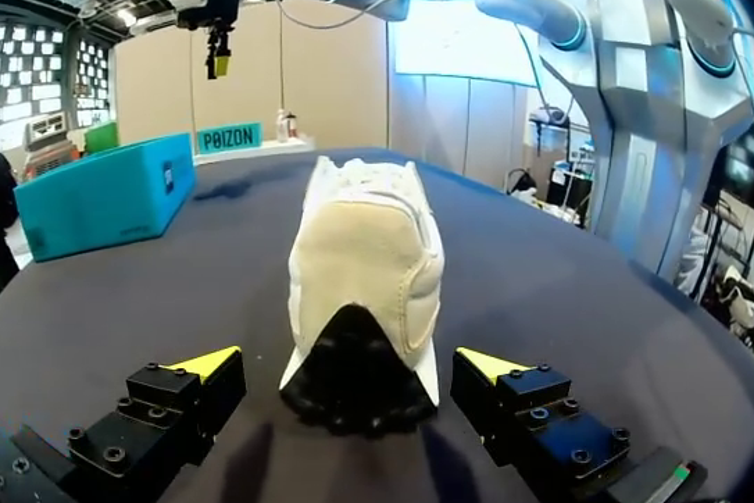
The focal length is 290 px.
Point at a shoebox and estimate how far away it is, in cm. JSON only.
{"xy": [117, 196], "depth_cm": 32.6}
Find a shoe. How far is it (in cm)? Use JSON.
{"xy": [367, 249], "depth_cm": 10.9}
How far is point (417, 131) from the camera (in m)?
2.23
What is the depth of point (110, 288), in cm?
25.2
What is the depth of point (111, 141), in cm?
198.1
